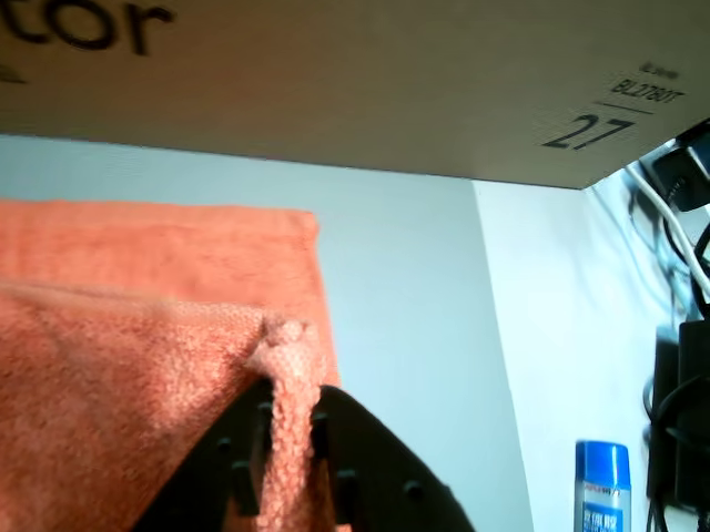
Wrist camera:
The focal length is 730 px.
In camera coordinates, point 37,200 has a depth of 15 cm.
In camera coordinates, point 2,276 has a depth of 14 cm.
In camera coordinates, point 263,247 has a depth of 17 cm.
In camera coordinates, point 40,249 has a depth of 15 cm.
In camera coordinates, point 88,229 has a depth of 15 cm.
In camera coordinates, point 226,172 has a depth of 18 cm.
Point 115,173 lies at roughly 16 cm from the camera.
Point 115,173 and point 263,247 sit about 4 cm from each other.
